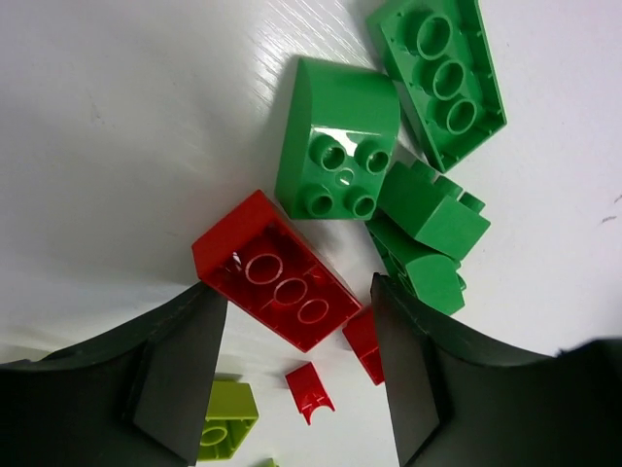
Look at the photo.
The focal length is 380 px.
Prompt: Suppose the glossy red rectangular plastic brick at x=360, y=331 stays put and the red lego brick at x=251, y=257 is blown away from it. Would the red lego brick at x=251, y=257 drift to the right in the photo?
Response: no

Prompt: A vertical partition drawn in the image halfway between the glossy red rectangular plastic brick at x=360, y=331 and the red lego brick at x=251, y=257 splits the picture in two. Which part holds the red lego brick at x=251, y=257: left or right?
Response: left

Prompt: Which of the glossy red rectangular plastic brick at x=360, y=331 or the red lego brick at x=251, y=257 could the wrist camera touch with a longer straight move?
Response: the glossy red rectangular plastic brick

